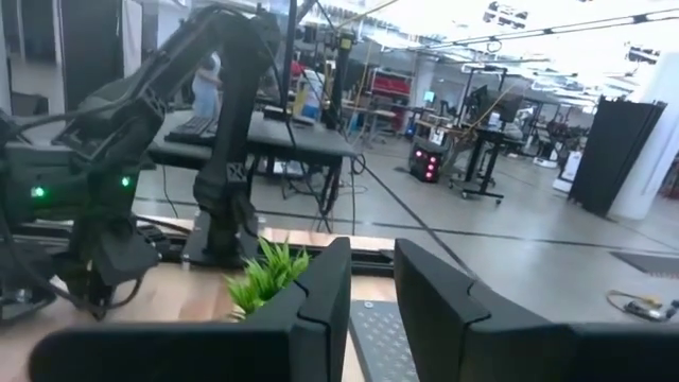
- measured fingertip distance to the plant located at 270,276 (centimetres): 29.0
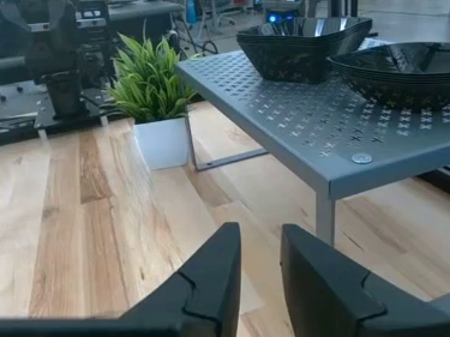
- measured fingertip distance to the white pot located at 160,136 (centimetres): 39.3
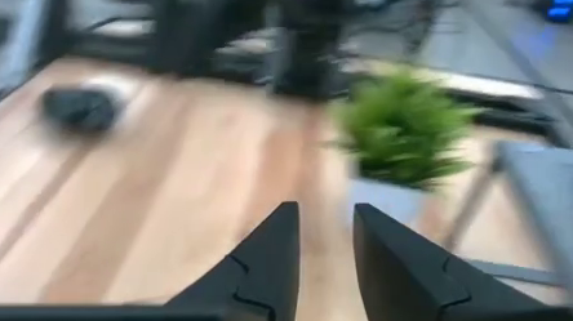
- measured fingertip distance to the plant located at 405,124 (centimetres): 24.9
